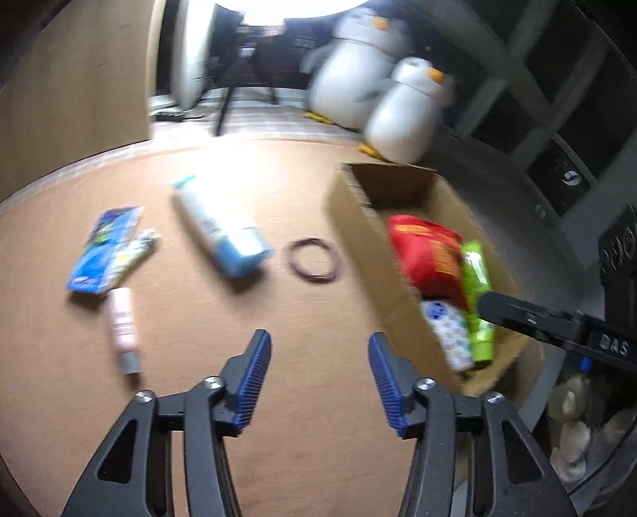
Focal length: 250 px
* **the cardboard box at column 350, row 223 depth value:** 241 millimeters.
* **nearest to cam (the white patterned tissue pack at column 450, row 334|the spot at column 245, row 146):** The white patterned tissue pack at column 450, row 334.
* **depth reading for the spot at column 211, row 384:** 72 millimeters.
* **the small pink tube at column 124, row 326/the red bag at column 430, row 251 farther from lens:** The red bag.
* **measured depth of the spot at column 372, row 85:** 320 millimeters.
* **camera depth of the spot at column 451, row 349:** 197 millimeters.
* **foreground pick, the spot at column 411, row 177 vs the spot at column 331, row 313:** The spot at column 331, row 313.
